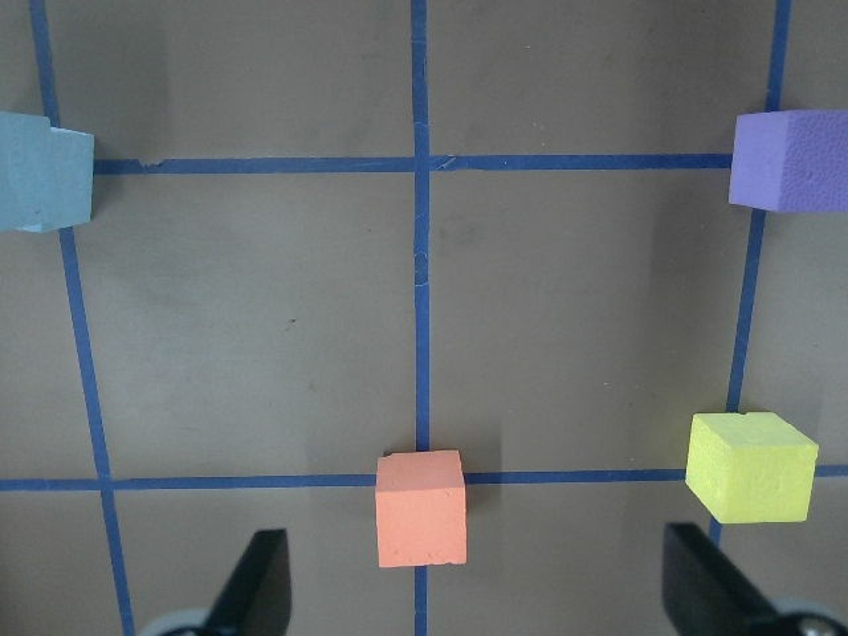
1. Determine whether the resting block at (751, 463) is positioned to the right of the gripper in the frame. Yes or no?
Yes
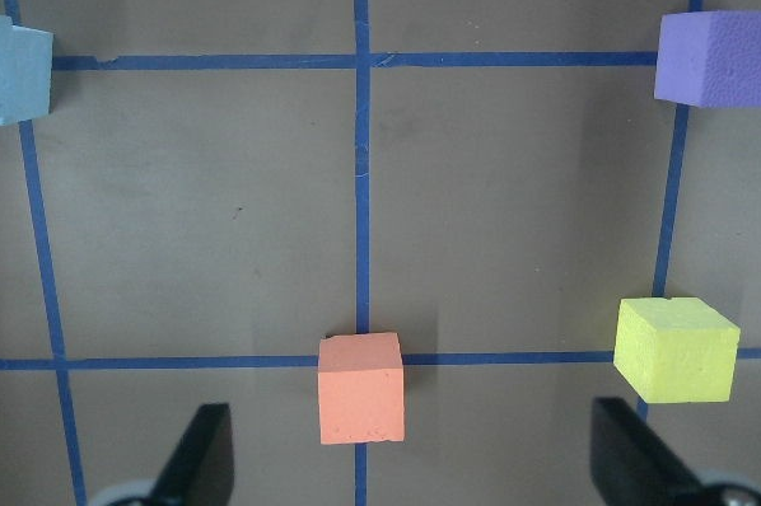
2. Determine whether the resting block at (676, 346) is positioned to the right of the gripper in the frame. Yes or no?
Yes
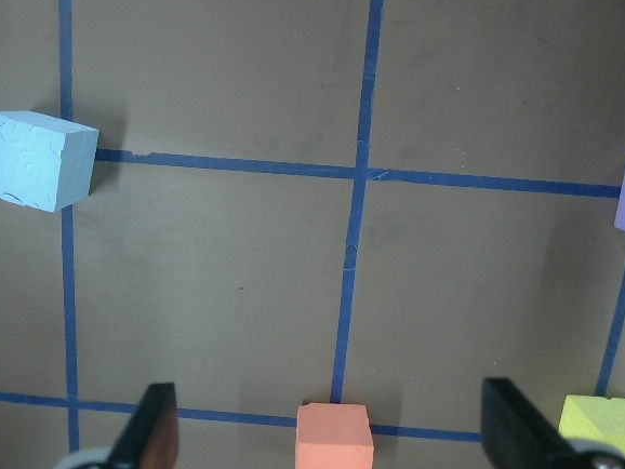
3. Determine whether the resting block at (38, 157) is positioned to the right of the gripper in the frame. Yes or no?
No
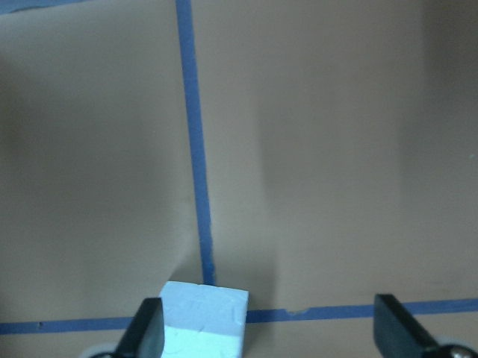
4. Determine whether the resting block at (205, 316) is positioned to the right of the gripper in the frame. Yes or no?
No
